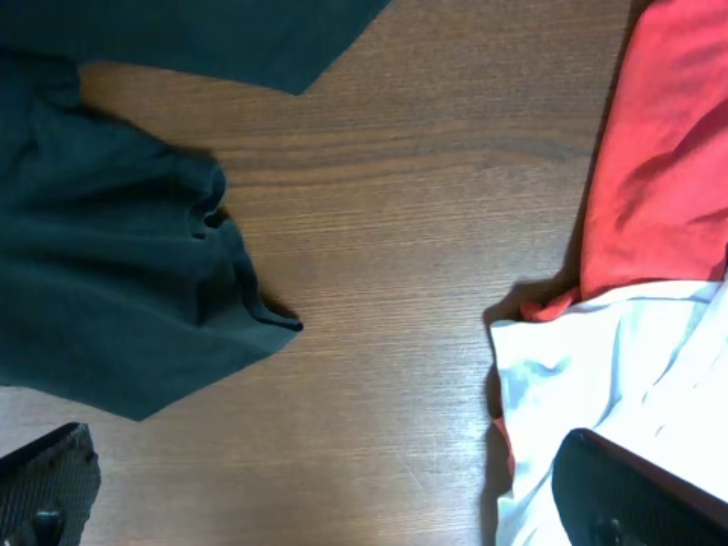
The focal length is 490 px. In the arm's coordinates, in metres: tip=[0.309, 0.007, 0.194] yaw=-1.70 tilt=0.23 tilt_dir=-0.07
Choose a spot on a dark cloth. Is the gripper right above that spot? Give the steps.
Dark cloth: pixel (50, 273)
Going straight down, the gripper lands at: (331, 262)
Offset right in the picture ≈ -0.172 m
Offset up in the picture ≈ -0.009 m
Picture right, in the arm's axes = (cos(yaw), sin(yaw)) = (cos(-1.70), sin(-1.70)) = (-0.129, -0.992)
Picture up, in the arm's axes = (-sin(yaw), cos(yaw)) = (0.992, -0.129)
Move = offset right × picture right + offset up × picture up = -0.172 × (-0.129, -0.992) + (-0.009) × (0.992, -0.129) = (0.013, 0.172) m
Target = tip + move = (0.309, 0.007) + (0.013, 0.172) = (0.322, 0.179) m
Length of the move = √(0.013² + 0.172²) = 0.172 m
Lined up (within 0.02 m)? 0.172 ≥ 0.02, so no
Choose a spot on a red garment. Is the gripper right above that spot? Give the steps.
Red garment: pixel (715, 91)
Going straight down, the gripper lands at: (331, 262)
Offset right in the picture ≈ 0.202 m
Offset up in the picture ≈ 0.097 m
Picture right, in the arm's axes = (cos(yaw), sin(yaw)) = (cos(-1.70), sin(-1.70)) = (-0.129, -0.992)
Picture up, in the arm's axes = (-sin(yaw), cos(yaw)) = (0.992, -0.129)
Move = offset right × picture right + offset up × picture up = 0.202 × (-0.129, -0.992) + 0.097 × (0.992, -0.129) = (0.070, -0.213) m
Target = tip + move = (0.309, 0.007) + (0.070, -0.213) = (0.379, -0.206) m
Length of the move = √(0.070² + (-0.213)²) = 0.224 m
Lined up (within 0.02 m)? 0.224 ≥ 0.02, so no
